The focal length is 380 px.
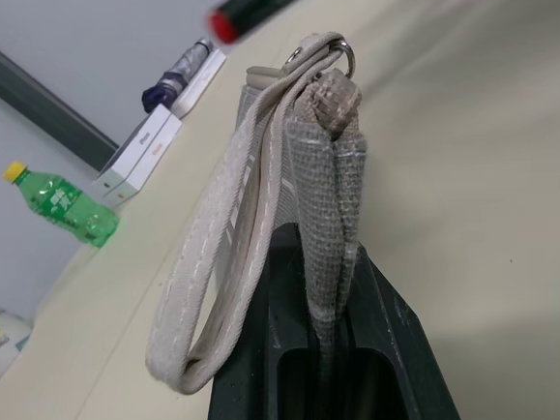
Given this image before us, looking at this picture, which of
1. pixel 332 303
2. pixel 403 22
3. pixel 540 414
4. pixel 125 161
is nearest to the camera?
pixel 332 303

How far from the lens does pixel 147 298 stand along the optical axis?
0.32 metres

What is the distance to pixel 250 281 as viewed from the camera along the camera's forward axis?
0.07 meters

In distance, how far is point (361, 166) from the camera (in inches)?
2.42

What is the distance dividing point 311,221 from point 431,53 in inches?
8.88

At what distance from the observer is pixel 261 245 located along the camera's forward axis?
0.07 meters

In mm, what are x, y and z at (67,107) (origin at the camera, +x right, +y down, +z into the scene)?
(-506, -243, 882)

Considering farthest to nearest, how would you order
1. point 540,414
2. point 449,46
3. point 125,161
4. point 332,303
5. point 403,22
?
point 125,161, point 403,22, point 449,46, point 540,414, point 332,303

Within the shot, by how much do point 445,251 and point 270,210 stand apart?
0.10 meters

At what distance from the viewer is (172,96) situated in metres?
0.69

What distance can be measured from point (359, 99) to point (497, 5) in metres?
0.22

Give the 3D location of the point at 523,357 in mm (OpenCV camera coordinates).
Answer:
(65, 39, 104)

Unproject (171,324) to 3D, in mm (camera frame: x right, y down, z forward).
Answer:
(-18, 19, 61)

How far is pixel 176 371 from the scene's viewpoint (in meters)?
0.06

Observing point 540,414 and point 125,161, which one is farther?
point 125,161

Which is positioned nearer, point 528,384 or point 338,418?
point 338,418

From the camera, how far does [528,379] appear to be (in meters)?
0.10

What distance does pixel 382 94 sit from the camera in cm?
25.2

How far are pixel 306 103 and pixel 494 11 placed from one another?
21.8 centimetres

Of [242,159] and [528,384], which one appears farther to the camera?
[528,384]

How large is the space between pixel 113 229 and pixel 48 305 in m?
0.15

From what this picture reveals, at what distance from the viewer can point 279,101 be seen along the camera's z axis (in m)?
0.08

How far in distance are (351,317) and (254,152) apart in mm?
36
